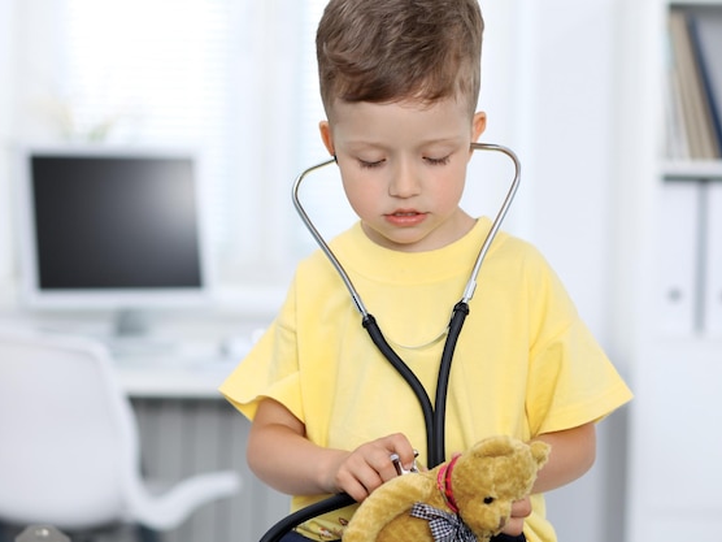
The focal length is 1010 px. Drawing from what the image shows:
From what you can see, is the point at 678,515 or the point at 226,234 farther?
the point at 226,234

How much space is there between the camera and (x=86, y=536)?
2488 mm

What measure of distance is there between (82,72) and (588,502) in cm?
200

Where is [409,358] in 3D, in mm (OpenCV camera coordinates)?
(43, 78, 904)

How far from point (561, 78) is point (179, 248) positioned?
3.66ft

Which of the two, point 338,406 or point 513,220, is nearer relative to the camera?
point 338,406

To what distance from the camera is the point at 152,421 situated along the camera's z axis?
9.84 feet

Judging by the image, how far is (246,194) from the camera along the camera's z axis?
3217mm

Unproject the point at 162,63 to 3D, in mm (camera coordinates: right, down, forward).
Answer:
(-621, -652, 3180)

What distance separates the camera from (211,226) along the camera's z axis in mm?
3098

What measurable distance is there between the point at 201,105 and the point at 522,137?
3.55ft

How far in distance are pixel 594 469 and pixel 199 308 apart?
1.14 metres

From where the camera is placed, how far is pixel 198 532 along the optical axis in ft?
9.93

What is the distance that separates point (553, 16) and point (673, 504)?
4.14 feet

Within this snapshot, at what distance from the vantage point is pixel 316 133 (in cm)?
318

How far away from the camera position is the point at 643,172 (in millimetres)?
2330

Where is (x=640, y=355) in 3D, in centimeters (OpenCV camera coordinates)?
(64, 19, 232)

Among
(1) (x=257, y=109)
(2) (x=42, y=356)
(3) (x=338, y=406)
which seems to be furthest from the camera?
(1) (x=257, y=109)

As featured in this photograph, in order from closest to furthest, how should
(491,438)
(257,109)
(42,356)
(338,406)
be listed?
1. (491,438)
2. (338,406)
3. (42,356)
4. (257,109)

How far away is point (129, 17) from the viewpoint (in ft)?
10.4

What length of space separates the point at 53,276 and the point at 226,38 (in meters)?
0.96

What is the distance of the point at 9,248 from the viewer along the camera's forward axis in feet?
10.6

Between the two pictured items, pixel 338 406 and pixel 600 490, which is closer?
pixel 338 406
